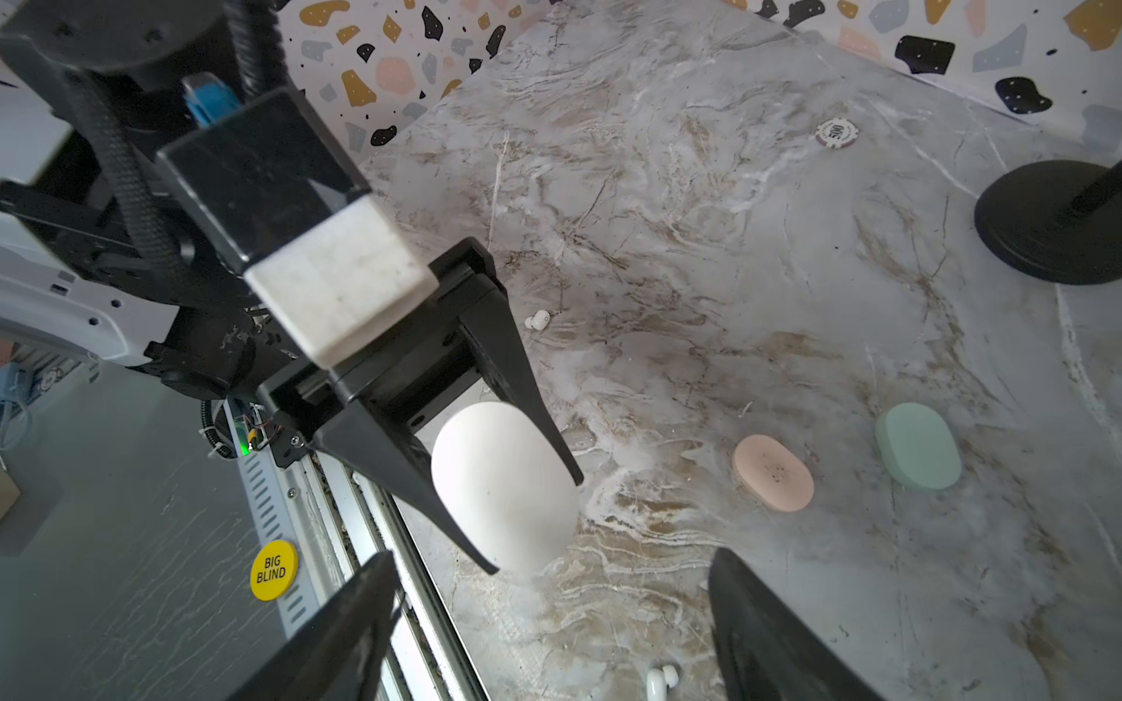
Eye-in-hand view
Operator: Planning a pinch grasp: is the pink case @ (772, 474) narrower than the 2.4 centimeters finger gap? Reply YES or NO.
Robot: NO
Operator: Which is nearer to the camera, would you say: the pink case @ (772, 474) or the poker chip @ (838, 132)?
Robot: The closer one is the pink case.
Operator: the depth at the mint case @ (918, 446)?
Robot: About 28.9 centimeters.
